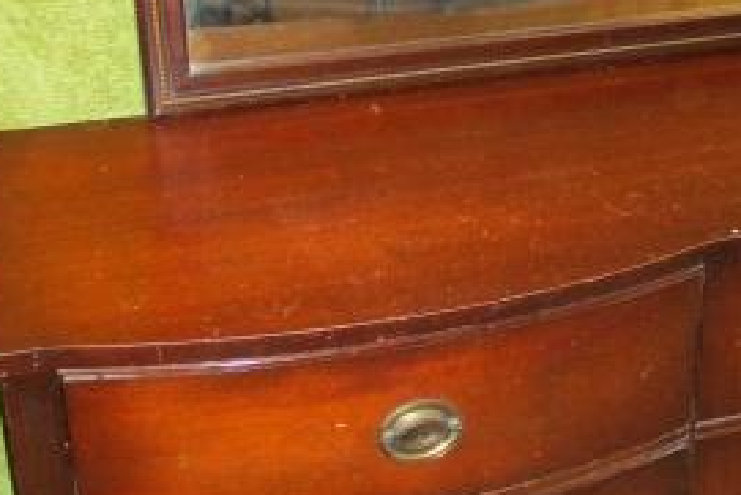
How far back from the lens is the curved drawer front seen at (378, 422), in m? around 1.84 m
